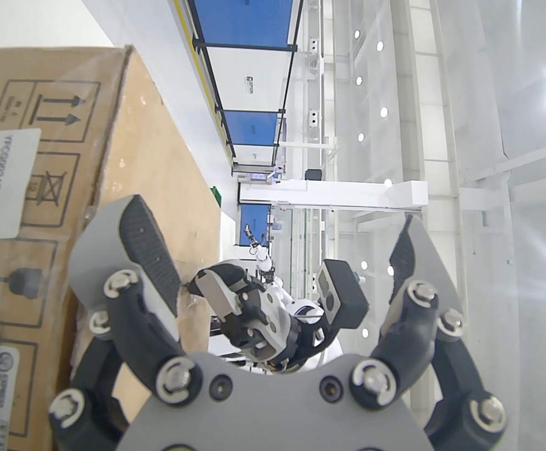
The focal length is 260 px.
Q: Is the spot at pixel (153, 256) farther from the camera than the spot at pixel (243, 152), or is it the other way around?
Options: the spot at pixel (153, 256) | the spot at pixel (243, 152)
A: the spot at pixel (243, 152)
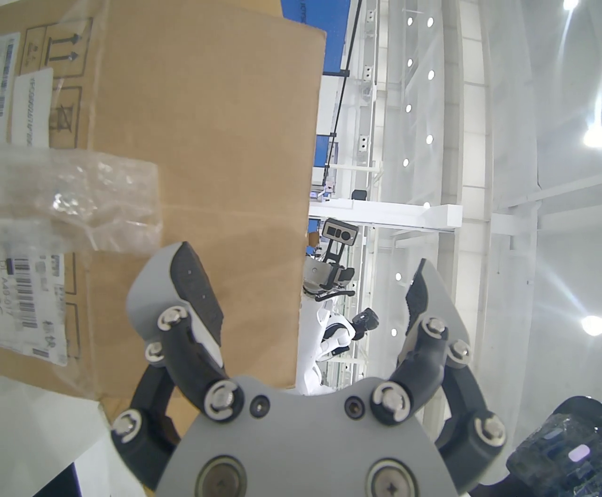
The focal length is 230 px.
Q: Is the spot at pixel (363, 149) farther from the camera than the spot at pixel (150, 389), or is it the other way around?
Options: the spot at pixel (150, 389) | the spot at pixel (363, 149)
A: the spot at pixel (363, 149)
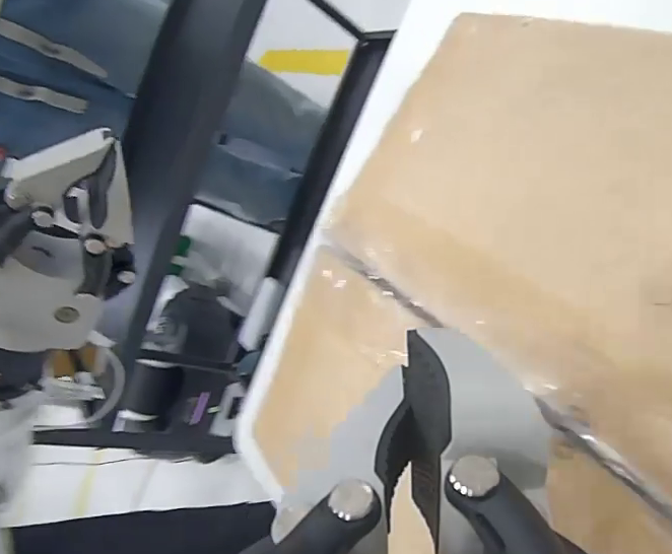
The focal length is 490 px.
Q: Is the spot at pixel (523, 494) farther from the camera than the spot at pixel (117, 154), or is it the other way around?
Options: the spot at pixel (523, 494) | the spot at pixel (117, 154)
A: the spot at pixel (117, 154)
